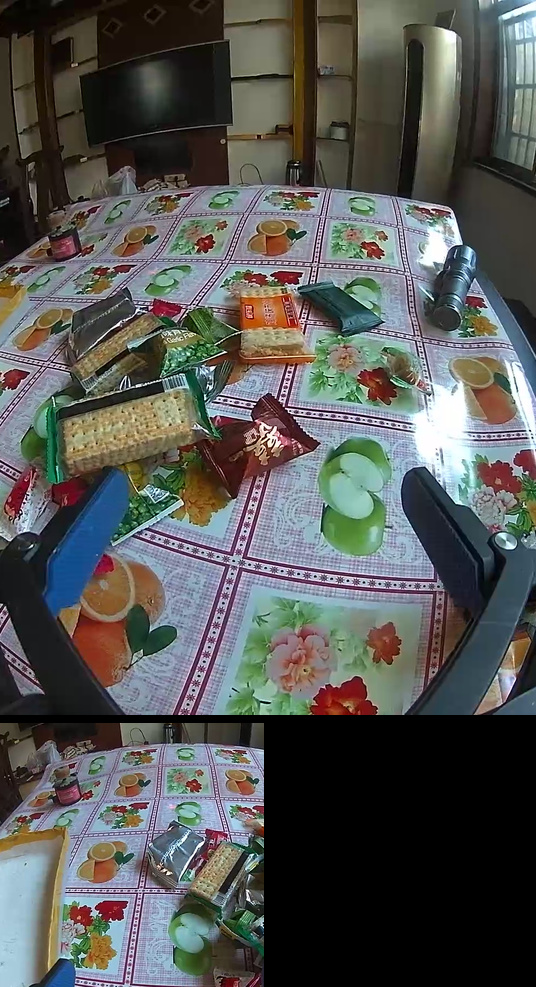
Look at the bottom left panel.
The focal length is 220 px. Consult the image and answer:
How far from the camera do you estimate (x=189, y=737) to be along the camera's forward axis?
2.068 meters

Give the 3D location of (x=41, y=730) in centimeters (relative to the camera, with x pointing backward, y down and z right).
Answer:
(-218.6, -152.0, -111.1)

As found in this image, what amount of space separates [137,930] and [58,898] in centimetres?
10.2

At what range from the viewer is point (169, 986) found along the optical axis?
0.578 feet

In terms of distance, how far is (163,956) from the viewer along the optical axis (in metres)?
0.201

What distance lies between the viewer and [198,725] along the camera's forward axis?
1.945 m

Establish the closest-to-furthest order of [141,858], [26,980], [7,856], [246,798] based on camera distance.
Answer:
[26,980]
[141,858]
[7,856]
[246,798]

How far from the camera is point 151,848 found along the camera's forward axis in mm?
293

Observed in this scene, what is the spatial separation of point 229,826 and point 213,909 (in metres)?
0.178

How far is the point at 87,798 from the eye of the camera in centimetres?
49.8

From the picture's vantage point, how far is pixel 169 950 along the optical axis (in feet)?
0.671

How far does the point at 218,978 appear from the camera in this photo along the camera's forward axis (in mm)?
158

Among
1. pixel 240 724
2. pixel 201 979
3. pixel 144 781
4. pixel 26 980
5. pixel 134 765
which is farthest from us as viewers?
pixel 240 724

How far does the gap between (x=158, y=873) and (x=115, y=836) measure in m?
0.118

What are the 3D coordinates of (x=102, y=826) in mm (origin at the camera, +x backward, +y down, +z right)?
(-394, -51, -52)

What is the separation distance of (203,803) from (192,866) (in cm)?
18.4

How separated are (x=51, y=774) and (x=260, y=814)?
602 millimetres

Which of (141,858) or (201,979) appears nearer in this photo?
(201,979)

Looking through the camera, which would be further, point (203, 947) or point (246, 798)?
point (246, 798)

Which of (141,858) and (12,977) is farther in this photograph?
(141,858)

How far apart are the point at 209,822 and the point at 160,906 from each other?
0.607 feet

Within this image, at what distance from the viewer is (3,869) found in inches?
13.81

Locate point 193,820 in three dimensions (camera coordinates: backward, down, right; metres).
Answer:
(-0.365, -0.061, 0.102)
